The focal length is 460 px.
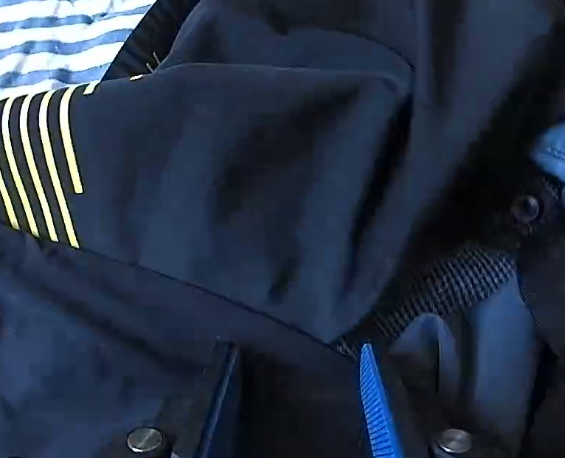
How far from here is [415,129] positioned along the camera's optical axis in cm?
12.6

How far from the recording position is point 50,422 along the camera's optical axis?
11.1 cm

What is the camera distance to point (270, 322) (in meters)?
0.129

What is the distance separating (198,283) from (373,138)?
0.065 metres

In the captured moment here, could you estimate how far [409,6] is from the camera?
0.471ft

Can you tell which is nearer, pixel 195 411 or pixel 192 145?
pixel 195 411

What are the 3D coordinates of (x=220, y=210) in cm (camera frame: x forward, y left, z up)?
(12.6, 1.7, 0.5)

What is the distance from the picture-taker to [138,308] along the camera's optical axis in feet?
0.418

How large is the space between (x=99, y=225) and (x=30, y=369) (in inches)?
1.93

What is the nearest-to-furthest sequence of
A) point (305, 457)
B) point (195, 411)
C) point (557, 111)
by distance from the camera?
1. point (195, 411)
2. point (305, 457)
3. point (557, 111)

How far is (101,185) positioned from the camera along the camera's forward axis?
128 mm

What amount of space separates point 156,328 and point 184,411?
4.4 centimetres

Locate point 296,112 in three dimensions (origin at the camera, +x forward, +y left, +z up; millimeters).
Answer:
(125, -4, 33)

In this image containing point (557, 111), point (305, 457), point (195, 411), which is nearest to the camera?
point (195, 411)

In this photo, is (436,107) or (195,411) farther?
(436,107)

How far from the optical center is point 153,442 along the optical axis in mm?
74

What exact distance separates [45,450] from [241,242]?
85 mm

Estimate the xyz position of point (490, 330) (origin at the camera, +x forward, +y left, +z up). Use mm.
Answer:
(128, -64, -31)

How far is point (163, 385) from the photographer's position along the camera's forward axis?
4.62 inches

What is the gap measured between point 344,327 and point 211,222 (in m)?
0.048

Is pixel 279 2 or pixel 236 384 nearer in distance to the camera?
pixel 236 384

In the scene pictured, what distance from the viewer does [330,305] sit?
12.7 centimetres

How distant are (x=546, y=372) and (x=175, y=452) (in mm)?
114
